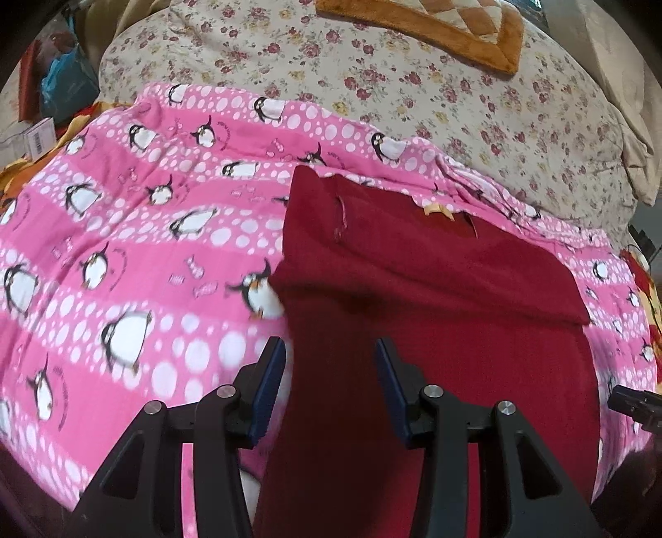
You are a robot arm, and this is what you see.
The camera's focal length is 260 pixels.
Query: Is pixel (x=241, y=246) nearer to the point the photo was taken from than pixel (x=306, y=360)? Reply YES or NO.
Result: NO
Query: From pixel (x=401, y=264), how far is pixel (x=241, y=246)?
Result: 137 mm
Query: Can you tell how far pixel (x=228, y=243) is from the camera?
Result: 216 mm
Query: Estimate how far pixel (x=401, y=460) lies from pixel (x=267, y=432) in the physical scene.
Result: 81 mm
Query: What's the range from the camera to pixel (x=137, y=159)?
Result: 256 mm
